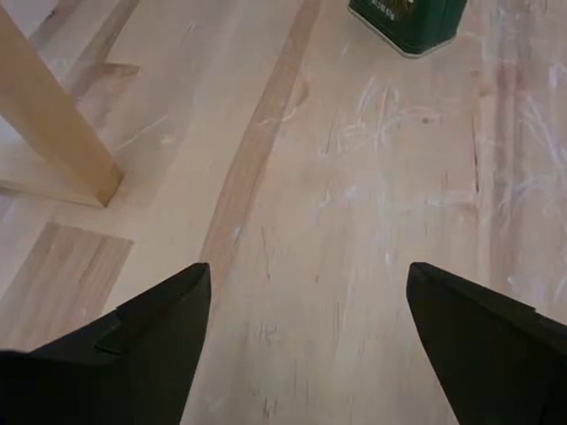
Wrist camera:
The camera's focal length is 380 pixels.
(1) Can you tell how far point (561,27) is from the camera in cm? No need to be exact. Return JSON.
Solution: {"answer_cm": 20}
(2) Can you tell how far point (327,294) is from the camera in cm? No need to be exact. Return JSON.
Solution: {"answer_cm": 14}
(3) Can you tell how far point (204,299) is from the camera in cm? No need to be exact. Return JSON.
Solution: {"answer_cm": 10}
(4) Can you tell how far point (241,87) is from the camera in cm? No need to be exact. Return JSON.
Solution: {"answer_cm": 20}
(5) Can you tell how far point (371,327) is from the camera in cm? No need to be exact. Return JSON.
Solution: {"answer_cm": 13}
(6) Can you tell how far point (70,273) is from the camera in cm? No need to be exact. Return JSON.
Solution: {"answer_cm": 16}
(7) Quick one: depth of point (477,247) in cm? No need to be exact. Return JSON.
Solution: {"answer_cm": 15}
